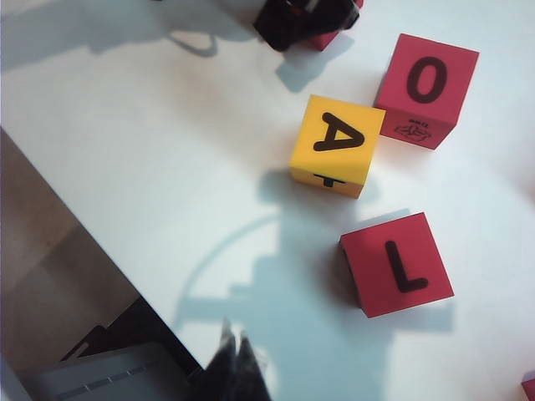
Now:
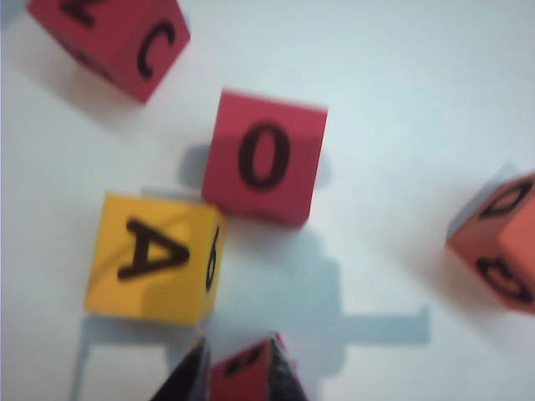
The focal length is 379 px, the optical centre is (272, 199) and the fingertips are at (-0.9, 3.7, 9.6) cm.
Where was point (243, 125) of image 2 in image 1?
[414, 57]
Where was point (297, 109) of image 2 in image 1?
[456, 49]
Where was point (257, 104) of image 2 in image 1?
[427, 44]
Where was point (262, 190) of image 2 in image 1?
[422, 102]
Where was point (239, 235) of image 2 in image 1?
[385, 150]
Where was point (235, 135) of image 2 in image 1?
[407, 64]
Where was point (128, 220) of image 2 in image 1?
[323, 114]
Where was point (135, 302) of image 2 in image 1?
[323, 164]
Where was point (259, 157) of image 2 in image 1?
[422, 81]
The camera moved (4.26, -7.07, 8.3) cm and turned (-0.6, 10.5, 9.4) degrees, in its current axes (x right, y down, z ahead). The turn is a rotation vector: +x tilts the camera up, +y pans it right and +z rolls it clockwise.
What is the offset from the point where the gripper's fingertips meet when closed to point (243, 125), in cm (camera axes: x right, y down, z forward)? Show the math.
Match in image 1: (414, 57)
Lens distortion: small
Without the rotation = (414, 57) rotated by (0.6, -10.5, -9.4) degrees = (316, 44)
Shift in y = 44 - 125 = -81 px
Pixels from centre = 44 - 199 = -155 px
Depth = (focal length × move down - pixels from centre × move ahead) / shift = (379 × (-7.07) - (-155) × 8.3) / (-81) = (-2679.53 - (-1286.5)) / (-81) = -1393.03 / (-81) = 17.2 cm
Right of the camera = (x - centre x) × depth / focal length = (243 - 272) × 17.2 / 379 = -1.3 cm
Down from the camera = (y - centre y) × depth / focal length = (125 - 199) × 17.2 / 379 = -3.4 cm
From the fingertips = (right, down, depth) - fingertips = (-1.3, -3.4, 17.2) - (-0.9, 3.7, 9.6) = (-0.4, -7.1, 7.6) cm
Would closing now pinch that exact spot? no
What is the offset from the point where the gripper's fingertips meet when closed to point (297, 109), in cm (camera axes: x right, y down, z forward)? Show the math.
Match in image 1: (456, 49)
Lens distortion: small
Without the rotation = (456, 49) rotated by (0.6, -10.5, -9.4) degrees = (352, 33)
Shift in y = 33 - 109 = -76 px
Pixels from centre = 33 - 199 = -166 px
Depth = (focal length × move down - pixels from centre × move ahead) / shift = (379 × (-7.07) - (-166) × 8.3) / (-76) = (-2679.53 - (-1377.8)) / (-76) = -1301.73 / (-76) = 17.1 cm
Right of the camera = (x - centre x) × depth / focal length = (297 - 272) × 17.1 / 379 = 1.1 cm
Down from the camera = (y - centre y) × depth / focal length = (109 - 199) × 17.1 / 379 = -4.1 cm
From the fingertips = (right, down, depth) - fingertips = (1.1, -4.1, 17.1) - (-0.9, 3.7, 9.6) = (2.0, -7.8, 7.5) cm
Would closing now pinch that exact spot? no
